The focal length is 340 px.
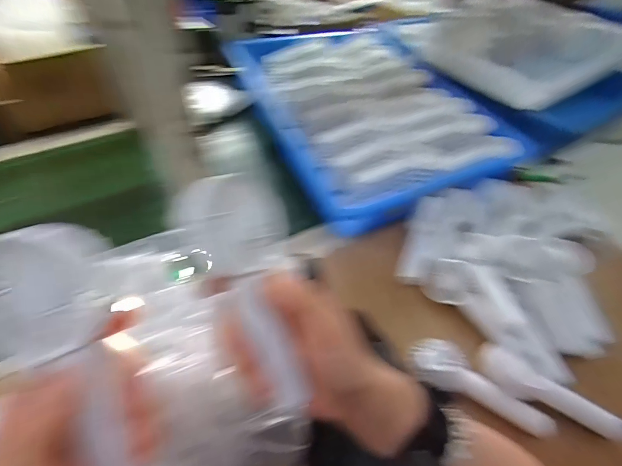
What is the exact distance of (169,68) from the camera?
81.4 centimetres

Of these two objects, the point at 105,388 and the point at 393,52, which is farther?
the point at 393,52

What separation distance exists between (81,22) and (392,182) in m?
0.714

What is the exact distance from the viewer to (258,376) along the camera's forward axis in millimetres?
204

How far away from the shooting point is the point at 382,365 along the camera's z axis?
23.0 cm

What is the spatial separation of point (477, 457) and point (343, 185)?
1.205 ft

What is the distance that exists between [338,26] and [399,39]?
0.537 feet

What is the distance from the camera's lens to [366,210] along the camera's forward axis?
0.513m

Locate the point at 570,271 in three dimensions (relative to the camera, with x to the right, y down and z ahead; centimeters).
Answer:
(35.1, 5.1, 46.0)

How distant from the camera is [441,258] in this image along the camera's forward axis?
1.562 feet

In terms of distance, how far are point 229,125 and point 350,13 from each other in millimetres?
503

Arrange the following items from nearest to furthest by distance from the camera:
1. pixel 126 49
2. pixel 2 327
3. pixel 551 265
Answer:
pixel 2 327 → pixel 551 265 → pixel 126 49

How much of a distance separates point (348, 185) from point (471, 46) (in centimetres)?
49.1

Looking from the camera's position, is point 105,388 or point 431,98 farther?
point 431,98

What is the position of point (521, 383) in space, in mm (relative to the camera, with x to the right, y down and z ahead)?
(234, 168, 381)

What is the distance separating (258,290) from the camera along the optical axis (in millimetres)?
202

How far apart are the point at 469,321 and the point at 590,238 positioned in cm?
29.0

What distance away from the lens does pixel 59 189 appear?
2.350 feet

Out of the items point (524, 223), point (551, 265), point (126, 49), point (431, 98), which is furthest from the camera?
point (126, 49)

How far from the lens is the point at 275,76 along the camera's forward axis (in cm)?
70.4

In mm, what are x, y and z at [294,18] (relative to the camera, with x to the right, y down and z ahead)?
(-42, -546, 869)

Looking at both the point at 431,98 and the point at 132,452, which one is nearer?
the point at 132,452

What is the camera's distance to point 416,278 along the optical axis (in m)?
0.467
